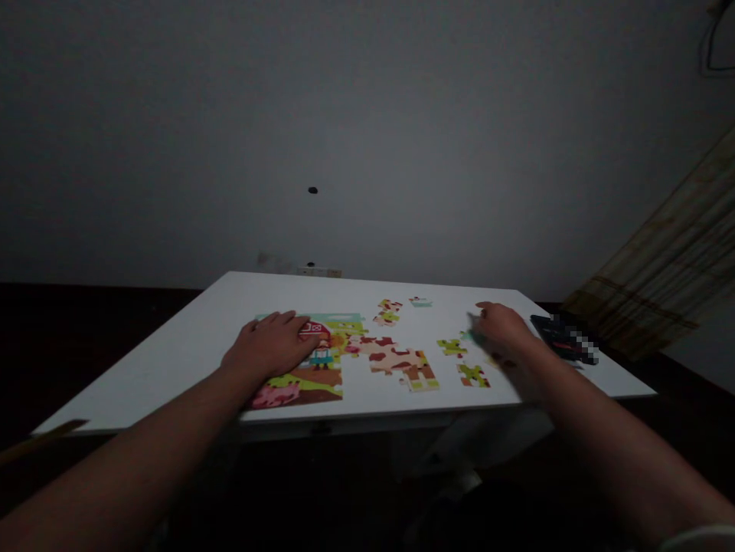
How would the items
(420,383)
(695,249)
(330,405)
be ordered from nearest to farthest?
(330,405) → (420,383) → (695,249)

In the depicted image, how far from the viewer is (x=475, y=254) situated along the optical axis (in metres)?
1.717

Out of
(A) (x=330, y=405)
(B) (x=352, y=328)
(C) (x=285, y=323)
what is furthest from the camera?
(B) (x=352, y=328)

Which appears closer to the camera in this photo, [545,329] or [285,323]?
[285,323]

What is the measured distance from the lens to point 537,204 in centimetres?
142.4

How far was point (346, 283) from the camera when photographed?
0.679 m

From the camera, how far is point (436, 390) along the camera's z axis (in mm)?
366

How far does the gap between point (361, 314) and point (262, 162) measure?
1125 mm

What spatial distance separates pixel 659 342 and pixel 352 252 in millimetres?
2173

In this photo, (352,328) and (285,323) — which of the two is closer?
(285,323)

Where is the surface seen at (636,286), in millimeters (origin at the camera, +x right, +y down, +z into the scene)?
(1863, 98, 1420)

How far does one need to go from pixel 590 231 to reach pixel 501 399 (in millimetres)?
1868

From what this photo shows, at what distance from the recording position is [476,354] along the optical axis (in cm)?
44.6

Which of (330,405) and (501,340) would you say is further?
(501,340)

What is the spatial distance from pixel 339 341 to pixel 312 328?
68mm

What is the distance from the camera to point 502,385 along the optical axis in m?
0.381

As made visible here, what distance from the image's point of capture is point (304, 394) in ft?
1.145

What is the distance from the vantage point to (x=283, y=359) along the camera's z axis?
366 millimetres

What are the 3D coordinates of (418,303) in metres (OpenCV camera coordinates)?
(0.134, 0.095, 0.606)

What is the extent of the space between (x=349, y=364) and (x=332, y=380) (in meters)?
0.042

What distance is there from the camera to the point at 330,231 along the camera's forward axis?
1395mm

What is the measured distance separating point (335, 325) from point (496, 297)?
0.486m

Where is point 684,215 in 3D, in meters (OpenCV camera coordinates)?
(1.905, -0.482, 1.185)
